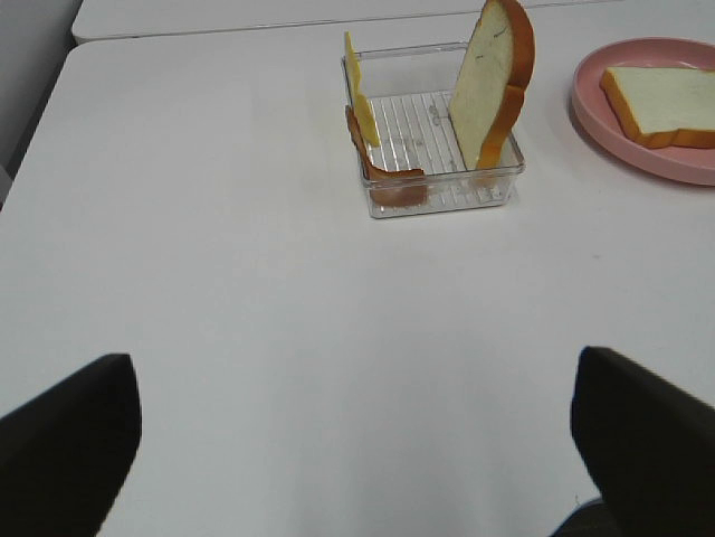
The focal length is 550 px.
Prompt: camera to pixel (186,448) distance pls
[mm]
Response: 357 mm

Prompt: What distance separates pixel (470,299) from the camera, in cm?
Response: 42.4 cm

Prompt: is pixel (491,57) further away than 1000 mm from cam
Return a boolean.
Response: False

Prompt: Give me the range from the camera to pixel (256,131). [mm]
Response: 562 mm

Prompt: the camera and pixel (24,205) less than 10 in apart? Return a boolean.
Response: False

